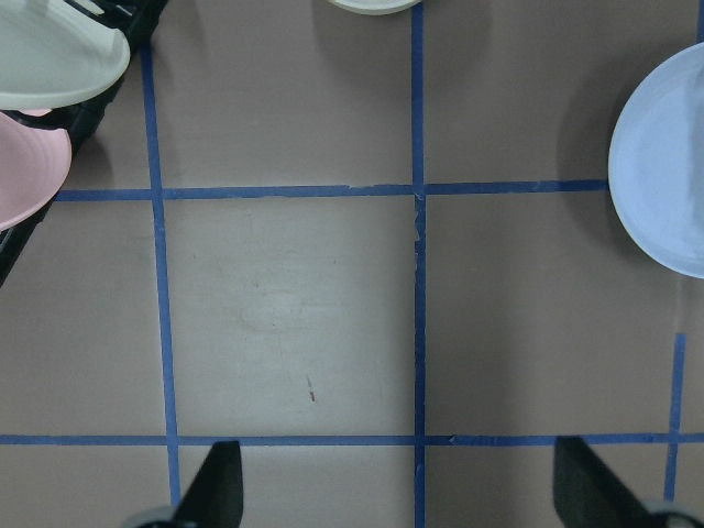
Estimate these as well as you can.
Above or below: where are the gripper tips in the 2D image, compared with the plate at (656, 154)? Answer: Below.
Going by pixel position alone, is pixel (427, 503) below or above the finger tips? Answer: Below.
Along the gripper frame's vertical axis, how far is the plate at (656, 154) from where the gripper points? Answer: Up: 12.7 centimetres.
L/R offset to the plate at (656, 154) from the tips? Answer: Right: 26.4 centimetres.
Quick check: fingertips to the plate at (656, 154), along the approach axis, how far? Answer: 31.9 centimetres.
